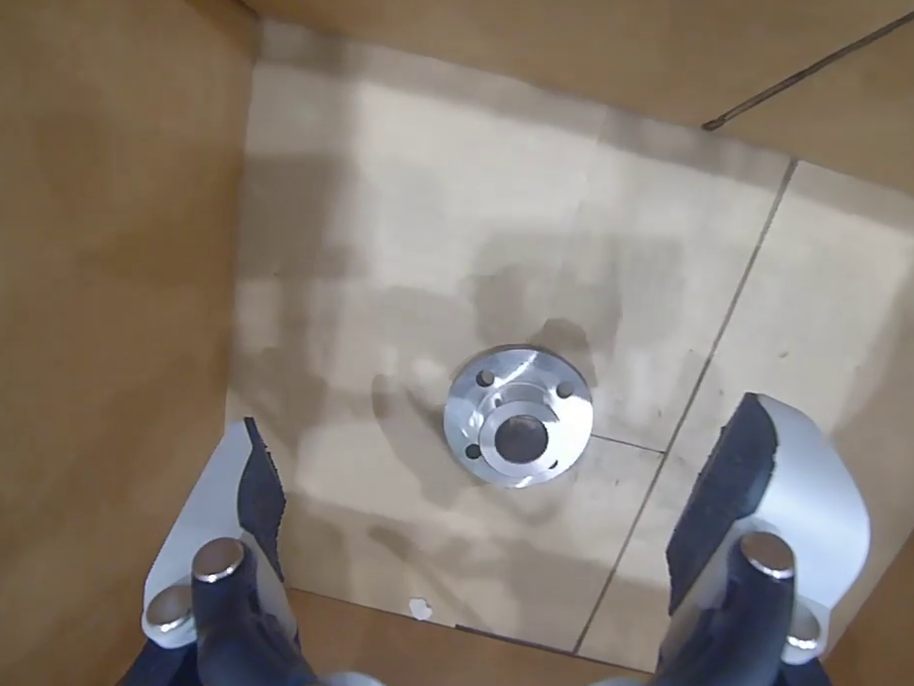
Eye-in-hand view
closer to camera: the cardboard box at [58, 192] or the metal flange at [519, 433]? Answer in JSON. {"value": "cardboard box"}
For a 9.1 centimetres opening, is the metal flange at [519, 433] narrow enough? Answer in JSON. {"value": true}
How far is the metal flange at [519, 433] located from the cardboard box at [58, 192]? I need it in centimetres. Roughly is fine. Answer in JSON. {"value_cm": 14}
